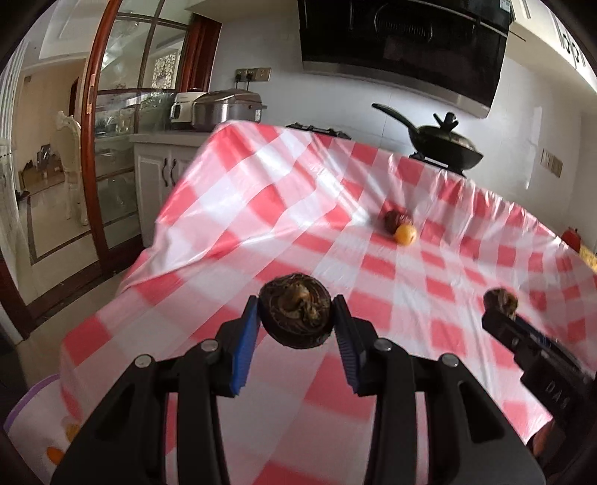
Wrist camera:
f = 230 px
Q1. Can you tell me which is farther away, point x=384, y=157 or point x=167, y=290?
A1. Point x=384, y=157

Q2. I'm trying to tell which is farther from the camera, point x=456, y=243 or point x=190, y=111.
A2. Point x=190, y=111

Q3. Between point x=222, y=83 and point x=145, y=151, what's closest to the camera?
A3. Point x=145, y=151

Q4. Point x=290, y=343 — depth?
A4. Around 10.6 centimeters

